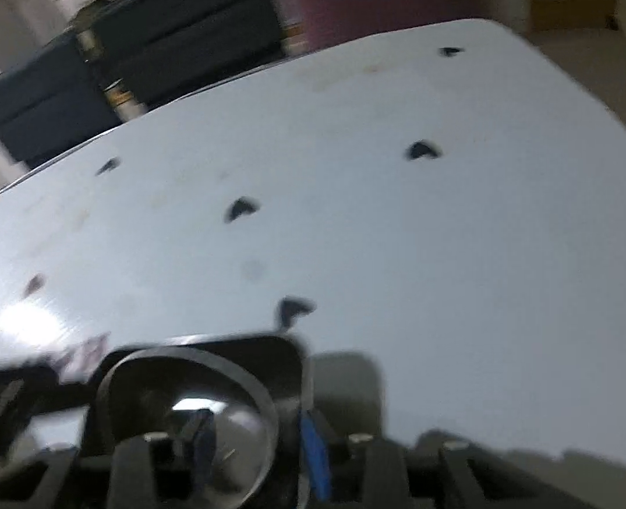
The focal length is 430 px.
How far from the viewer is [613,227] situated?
10.20 inches

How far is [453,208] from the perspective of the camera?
300 mm

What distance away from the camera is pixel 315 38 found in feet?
5.177

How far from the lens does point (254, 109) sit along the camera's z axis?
1.469 ft

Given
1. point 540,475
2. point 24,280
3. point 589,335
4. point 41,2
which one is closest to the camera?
point 540,475

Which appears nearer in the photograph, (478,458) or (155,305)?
(478,458)

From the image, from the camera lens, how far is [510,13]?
1853 millimetres

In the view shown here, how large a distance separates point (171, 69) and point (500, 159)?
769mm

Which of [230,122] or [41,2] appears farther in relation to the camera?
[41,2]

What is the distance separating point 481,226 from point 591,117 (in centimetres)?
19.0

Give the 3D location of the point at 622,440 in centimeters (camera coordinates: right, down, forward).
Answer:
(17.2, 9.0, 17.6)

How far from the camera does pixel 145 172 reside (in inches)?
16.89

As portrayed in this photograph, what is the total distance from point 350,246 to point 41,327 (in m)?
0.276

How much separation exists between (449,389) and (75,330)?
0.935 ft

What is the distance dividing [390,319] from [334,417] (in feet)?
0.223

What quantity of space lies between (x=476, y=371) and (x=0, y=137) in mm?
1139

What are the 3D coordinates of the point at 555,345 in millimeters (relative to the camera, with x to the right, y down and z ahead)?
(142, 46, 221)

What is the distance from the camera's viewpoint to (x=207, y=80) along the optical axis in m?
0.905

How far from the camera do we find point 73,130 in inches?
34.18

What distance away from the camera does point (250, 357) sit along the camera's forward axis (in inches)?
7.24

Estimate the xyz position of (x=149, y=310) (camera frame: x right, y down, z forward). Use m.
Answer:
(-0.121, 0.040, 0.307)

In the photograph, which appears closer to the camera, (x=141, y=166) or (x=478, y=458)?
(x=478, y=458)

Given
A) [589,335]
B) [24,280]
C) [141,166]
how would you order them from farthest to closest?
[141,166] > [24,280] > [589,335]
